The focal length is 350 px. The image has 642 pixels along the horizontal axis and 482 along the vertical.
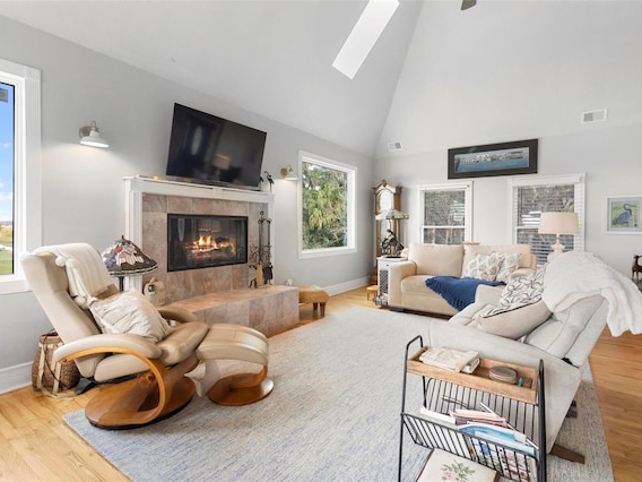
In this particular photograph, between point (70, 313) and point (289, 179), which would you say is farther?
point (289, 179)

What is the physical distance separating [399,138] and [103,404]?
601cm

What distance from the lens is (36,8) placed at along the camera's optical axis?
8.59 feet

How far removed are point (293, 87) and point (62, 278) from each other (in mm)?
3552

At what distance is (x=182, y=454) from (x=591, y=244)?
5952 mm

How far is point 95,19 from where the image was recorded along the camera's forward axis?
2.86 meters

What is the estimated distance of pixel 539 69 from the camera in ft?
16.1

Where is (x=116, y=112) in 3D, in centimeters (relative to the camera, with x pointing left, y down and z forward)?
(183, -116, 319)

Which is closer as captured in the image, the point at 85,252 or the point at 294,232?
the point at 85,252

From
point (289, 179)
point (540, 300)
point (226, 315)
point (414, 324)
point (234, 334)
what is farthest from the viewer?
point (289, 179)

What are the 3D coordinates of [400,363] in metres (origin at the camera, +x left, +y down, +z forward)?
(-0.69, 1.06, 2.99)

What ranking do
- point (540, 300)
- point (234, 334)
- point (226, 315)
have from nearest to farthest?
point (540, 300) → point (234, 334) → point (226, 315)

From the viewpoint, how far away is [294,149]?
5.24 meters

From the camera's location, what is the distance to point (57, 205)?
112 inches

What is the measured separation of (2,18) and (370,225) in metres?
5.76

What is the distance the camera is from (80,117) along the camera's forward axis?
9.73ft

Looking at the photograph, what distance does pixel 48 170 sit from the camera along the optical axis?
2.80 m

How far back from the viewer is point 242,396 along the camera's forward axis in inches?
95.7

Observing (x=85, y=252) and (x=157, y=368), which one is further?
(x=85, y=252)

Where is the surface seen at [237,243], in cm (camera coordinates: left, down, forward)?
(103, 4, 439)

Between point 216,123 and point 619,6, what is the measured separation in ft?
16.1

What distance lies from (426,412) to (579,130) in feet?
18.0

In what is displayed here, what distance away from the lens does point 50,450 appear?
74.7 inches
